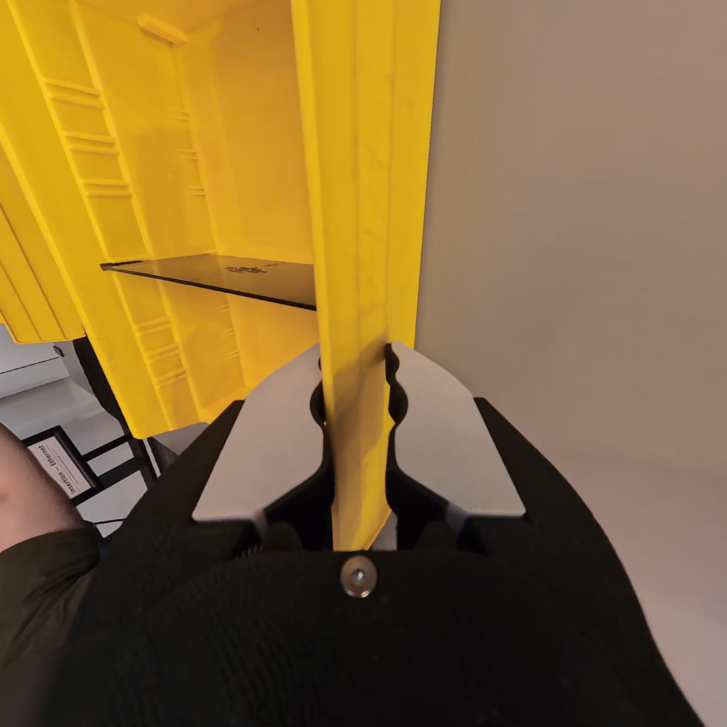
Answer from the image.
<question>Taking 3.6 centimeters as the threshold, is the spot at pixel (555, 498) beyond it from the camera?</question>
<answer>yes</answer>
<question>Estimate the real-world distance between the black divider at (220, 275) and the spot at pixel (76, 440). I need it in centimetres. Round it.</question>
<answer>308 centimeters</answer>
<question>From the camera, how far is the black divider at (220, 275), in centimetres? Round it.</question>
<answer>18 centimeters</answer>
<question>Along the optical axis, what's the offset from the spot at pixel (228, 285) to the spot at pixel (76, 440), in centimetres? Round it.</question>
<answer>217 centimeters</answer>
<question>When you look at this photo, can you tell me which of the two, the spot at pixel (716, 178) or the spot at pixel (501, 147), is positioned farther away from the camera that took it?</question>
<answer>the spot at pixel (501, 147)</answer>
<question>For my depth test, please say which of the spot at pixel (678, 379) and the spot at pixel (33, 189) is the farther object.</question>
<answer>the spot at pixel (33, 189)</answer>
<question>Estimate, in the real 3D scene, the distance from the spot at pixel (678, 379) to the spot at pixel (716, 178). I need it in centimetres. Round it.</question>
<answer>7 centimeters</answer>
